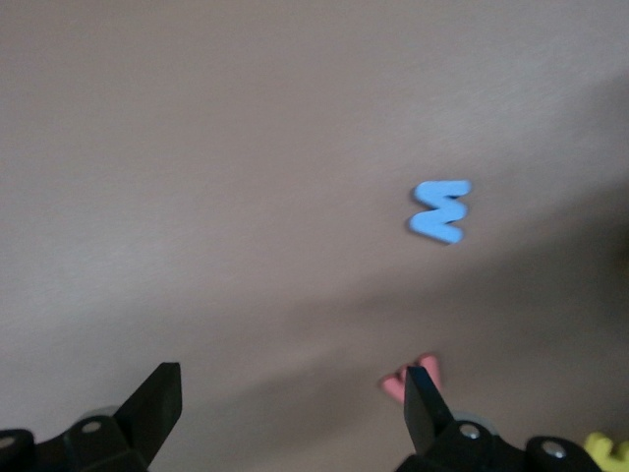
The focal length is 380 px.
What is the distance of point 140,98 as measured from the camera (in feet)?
0.799

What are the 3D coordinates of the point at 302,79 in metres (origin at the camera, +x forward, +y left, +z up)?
(0.240, 0.010, 0.102)

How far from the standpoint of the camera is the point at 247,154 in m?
0.244

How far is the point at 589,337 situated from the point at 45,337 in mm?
357

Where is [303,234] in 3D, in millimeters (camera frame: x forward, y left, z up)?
(245, 9, 4)

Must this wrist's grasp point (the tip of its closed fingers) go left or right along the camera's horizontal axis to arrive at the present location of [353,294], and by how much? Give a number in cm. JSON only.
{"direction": "right", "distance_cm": 3.3}

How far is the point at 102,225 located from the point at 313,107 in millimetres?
157

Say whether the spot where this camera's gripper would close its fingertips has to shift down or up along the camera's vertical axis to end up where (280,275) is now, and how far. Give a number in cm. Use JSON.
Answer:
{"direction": "up", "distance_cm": 3.9}

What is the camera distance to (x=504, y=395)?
24.6 cm

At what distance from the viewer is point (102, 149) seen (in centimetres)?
24.6

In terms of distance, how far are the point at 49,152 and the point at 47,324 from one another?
11.4 centimetres

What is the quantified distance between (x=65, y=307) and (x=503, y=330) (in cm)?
28.9

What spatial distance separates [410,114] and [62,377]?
0.943 ft

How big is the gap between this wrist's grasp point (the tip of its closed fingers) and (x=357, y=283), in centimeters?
9.5

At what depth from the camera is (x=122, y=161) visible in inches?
9.68

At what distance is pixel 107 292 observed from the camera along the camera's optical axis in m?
0.251

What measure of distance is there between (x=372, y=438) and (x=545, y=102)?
0.242m

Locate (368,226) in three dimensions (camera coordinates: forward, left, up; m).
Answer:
(0.244, -0.032, 0.009)

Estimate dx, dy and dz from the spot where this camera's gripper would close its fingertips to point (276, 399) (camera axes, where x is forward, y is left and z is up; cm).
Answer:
(8.7, 1.7, -4.3)

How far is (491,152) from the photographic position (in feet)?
0.785

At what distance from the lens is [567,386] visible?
0.244 meters

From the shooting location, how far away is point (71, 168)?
247mm
